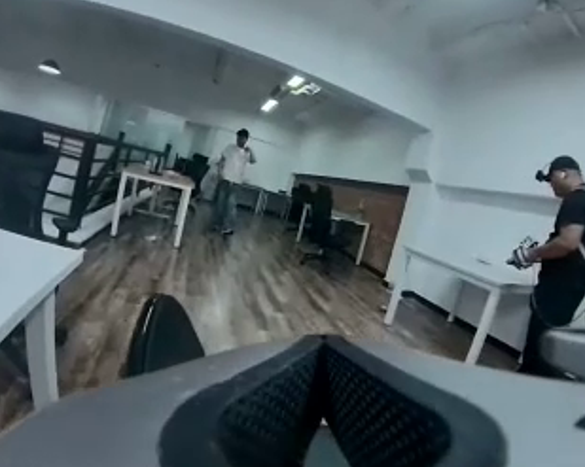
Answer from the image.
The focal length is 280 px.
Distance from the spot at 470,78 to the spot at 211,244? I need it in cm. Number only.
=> 413
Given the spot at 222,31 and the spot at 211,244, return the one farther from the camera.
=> spot at 211,244
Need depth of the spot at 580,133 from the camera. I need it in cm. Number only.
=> 173
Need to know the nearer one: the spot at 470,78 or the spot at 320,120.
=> spot at 470,78
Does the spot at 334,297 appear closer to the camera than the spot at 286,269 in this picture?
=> yes
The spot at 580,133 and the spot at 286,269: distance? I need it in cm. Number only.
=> 354
